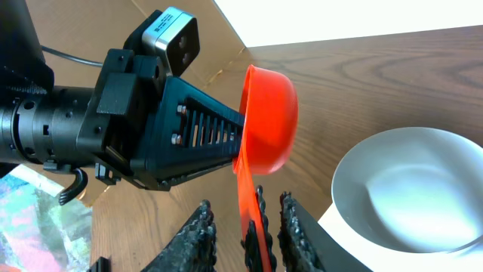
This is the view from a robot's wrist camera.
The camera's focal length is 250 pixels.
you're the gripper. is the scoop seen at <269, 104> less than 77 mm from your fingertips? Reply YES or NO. YES
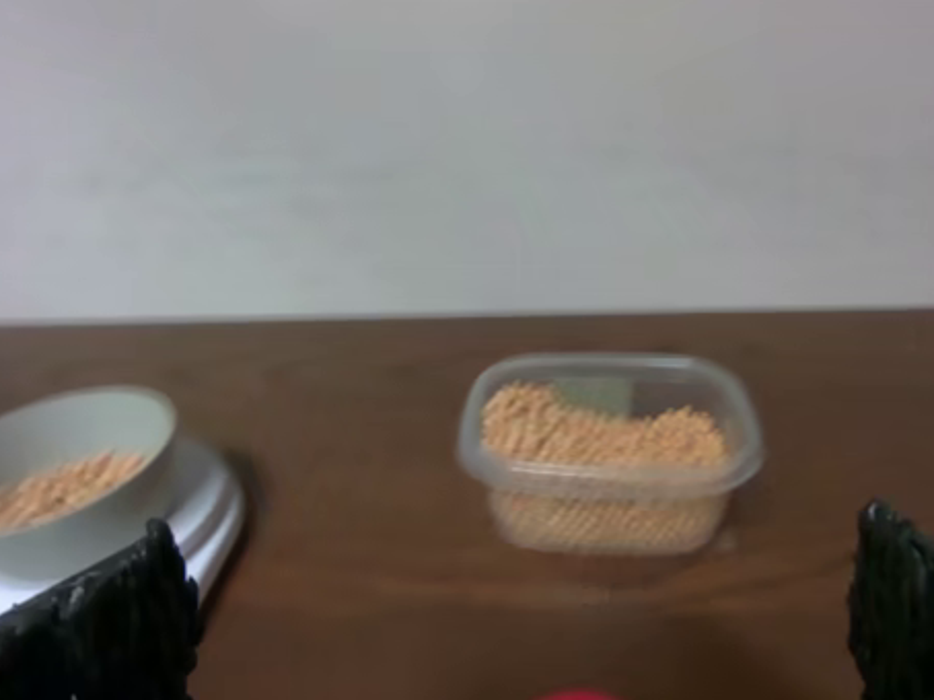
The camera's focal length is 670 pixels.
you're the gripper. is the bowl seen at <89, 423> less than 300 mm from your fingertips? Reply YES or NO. NO
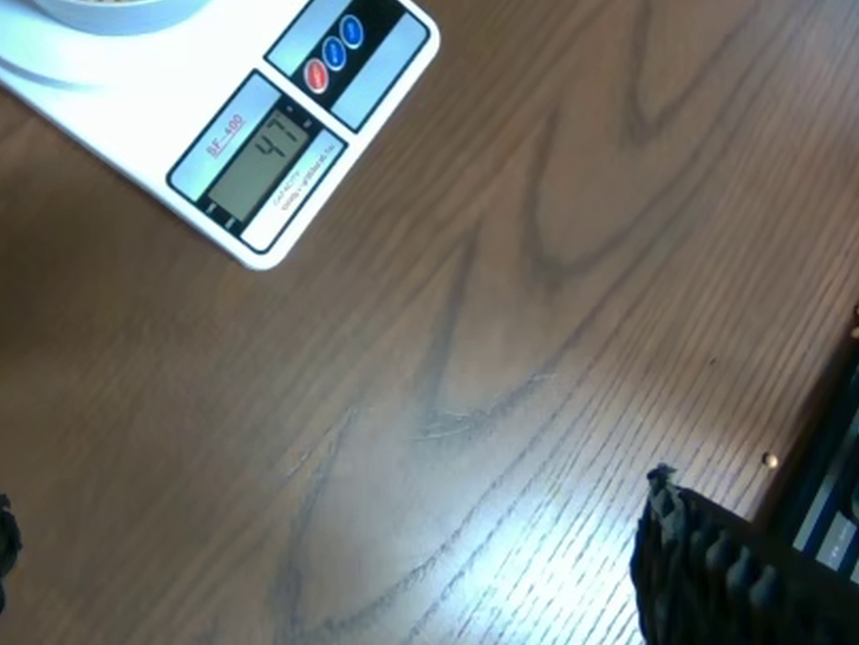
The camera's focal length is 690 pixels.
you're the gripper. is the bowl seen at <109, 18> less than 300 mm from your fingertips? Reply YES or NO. YES
